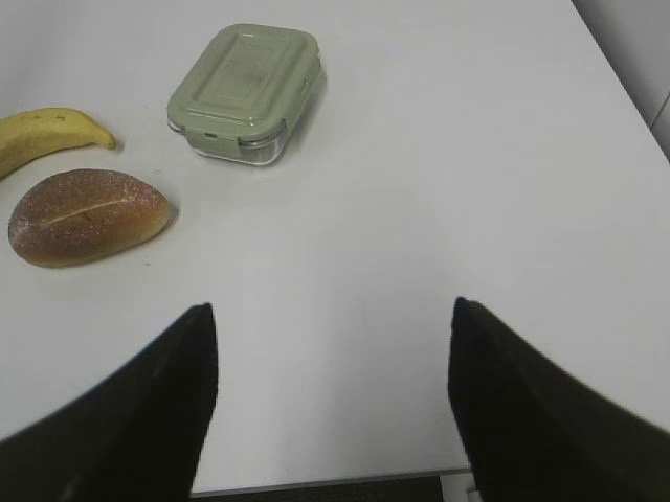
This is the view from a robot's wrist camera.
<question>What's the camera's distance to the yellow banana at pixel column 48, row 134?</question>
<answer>45.1 centimetres</answer>
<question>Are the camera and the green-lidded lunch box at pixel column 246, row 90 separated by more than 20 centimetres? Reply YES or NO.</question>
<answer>YES</answer>
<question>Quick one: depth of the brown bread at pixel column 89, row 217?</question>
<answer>37.0 centimetres</answer>
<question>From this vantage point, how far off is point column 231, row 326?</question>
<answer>36.8 centimetres</answer>
